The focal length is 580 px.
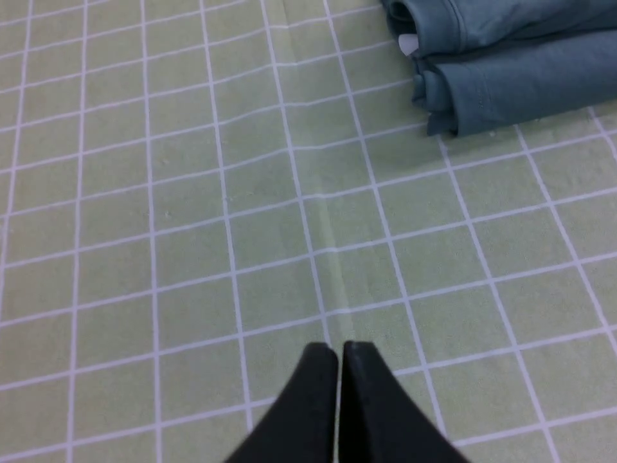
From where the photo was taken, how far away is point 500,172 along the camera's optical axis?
349 millimetres

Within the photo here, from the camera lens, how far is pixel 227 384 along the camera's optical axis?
12.21 inches

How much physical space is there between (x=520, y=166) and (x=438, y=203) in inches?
2.20

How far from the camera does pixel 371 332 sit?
0.312 meters

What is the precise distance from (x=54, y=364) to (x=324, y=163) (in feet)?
0.649

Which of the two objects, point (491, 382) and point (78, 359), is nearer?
point (491, 382)

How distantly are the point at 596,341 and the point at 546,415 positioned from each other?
0.048m

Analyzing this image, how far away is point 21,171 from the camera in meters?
0.407

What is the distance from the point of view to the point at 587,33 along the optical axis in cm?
35.2

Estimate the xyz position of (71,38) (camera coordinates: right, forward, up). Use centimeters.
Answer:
(-18.7, 46.9, 15.2)

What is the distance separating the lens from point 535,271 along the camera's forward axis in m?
0.315

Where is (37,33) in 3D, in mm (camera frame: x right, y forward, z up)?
(-218, 478, 160)

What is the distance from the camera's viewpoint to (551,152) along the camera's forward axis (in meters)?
0.350

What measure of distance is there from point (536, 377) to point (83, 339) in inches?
9.75

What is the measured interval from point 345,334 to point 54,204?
0.214 metres

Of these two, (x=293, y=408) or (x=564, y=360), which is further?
(x=564, y=360)

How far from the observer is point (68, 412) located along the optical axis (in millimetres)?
316

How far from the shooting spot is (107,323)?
339 millimetres

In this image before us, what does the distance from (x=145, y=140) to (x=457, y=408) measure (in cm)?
26.7

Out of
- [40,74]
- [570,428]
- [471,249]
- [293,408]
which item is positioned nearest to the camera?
[293,408]

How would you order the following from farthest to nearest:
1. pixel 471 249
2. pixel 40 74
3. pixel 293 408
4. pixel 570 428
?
pixel 40 74 > pixel 471 249 > pixel 570 428 > pixel 293 408

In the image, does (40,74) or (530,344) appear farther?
(40,74)

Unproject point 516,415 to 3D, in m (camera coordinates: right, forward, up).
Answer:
(0.101, 0.280, -0.090)
